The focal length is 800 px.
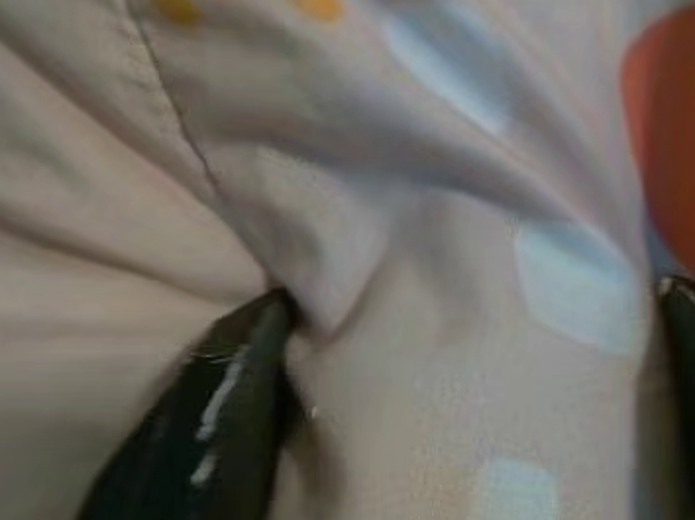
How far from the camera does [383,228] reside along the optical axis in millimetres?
103

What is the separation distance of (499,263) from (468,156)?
0.014 m

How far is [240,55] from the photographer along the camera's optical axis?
0.325 feet

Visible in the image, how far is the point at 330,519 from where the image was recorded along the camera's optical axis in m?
0.091

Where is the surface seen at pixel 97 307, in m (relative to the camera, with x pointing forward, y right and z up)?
(0.104, -0.031, -0.006)

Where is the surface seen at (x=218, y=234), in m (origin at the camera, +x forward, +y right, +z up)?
(0.108, -0.017, 0.004)

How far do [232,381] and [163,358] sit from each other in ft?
0.063

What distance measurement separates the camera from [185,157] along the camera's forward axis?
0.346 feet

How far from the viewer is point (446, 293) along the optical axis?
0.098 meters

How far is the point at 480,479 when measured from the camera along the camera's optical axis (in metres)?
0.090

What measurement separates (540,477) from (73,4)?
0.080m

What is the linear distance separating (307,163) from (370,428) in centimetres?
3.4

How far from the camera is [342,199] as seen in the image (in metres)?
0.102

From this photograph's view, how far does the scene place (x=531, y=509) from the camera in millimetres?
89

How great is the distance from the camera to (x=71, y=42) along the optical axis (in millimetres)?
101

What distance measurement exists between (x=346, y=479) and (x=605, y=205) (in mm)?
49

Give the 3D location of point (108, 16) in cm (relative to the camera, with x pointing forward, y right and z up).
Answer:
(10.0, -3.0, 3.1)

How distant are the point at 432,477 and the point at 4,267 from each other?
58mm
